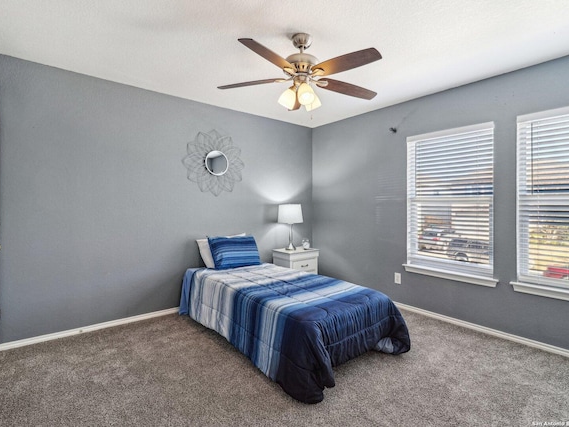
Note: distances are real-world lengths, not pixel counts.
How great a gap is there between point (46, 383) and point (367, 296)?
2402 mm

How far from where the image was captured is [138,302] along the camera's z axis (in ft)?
11.2

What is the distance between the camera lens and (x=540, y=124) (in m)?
2.62

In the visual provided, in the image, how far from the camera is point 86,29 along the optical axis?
2.34 m

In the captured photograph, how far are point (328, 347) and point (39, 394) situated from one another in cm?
192

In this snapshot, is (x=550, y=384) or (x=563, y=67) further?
(x=563, y=67)

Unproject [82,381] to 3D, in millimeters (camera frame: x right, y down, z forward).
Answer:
(-1417, 1182, 2247)

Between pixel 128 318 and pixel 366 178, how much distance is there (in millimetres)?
3267

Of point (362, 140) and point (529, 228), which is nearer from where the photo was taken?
point (529, 228)

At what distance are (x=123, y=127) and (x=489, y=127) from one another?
3.68 metres

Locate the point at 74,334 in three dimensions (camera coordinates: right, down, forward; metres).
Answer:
(-1.99, 1.15, 3.04)

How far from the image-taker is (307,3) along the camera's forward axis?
1.94 m

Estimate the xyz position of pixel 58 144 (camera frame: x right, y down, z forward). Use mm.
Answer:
(-2093, -642, 2975)

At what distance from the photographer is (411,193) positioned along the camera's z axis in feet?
11.9

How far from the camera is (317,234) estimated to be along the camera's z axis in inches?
193

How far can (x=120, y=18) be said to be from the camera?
2180mm

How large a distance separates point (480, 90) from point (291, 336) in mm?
2946

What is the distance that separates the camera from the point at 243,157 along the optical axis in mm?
4193

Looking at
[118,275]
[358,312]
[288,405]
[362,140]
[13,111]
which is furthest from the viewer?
[362,140]

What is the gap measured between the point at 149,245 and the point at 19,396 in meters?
1.64

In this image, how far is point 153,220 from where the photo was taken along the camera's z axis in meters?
3.50

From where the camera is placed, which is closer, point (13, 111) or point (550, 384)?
point (550, 384)

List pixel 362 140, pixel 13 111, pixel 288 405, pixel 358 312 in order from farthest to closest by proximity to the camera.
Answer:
pixel 362 140 → pixel 13 111 → pixel 358 312 → pixel 288 405
